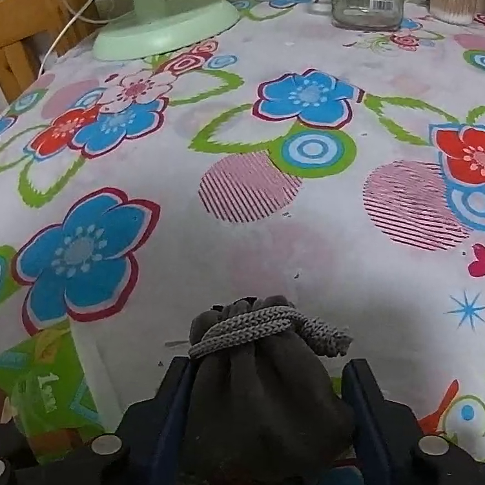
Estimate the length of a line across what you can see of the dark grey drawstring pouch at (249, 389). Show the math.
Real size ≈ 3.9 cm
Edge pixels: (193, 387), (334, 392)
Size in the image = √((334 − 193)² + (392 − 387)²) = 141 px
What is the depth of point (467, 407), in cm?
12.4
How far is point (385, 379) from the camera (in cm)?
13.5
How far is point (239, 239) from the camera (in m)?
0.182
